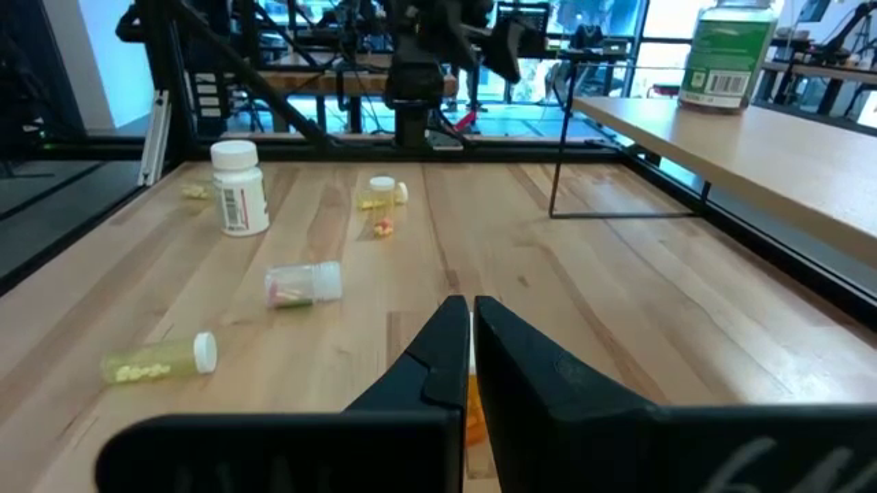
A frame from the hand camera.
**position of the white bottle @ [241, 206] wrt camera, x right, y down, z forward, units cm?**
(-20.6, -3.7, 46.7)

